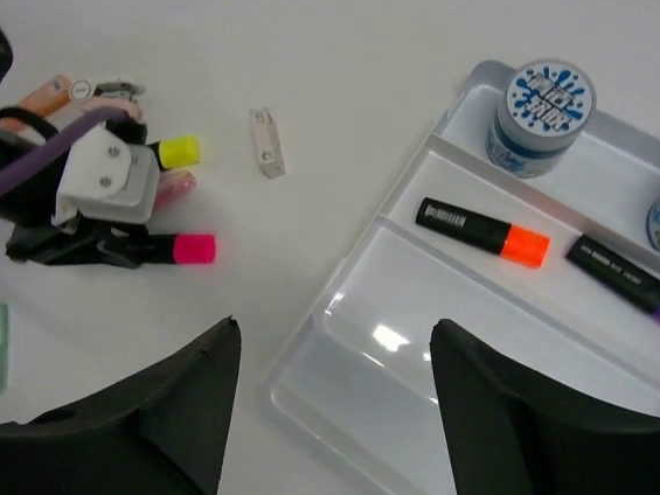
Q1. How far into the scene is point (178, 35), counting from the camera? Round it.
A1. 48 centimeters

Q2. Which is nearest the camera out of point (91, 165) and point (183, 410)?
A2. point (183, 410)

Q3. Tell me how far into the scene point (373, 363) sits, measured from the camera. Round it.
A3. 37 centimeters

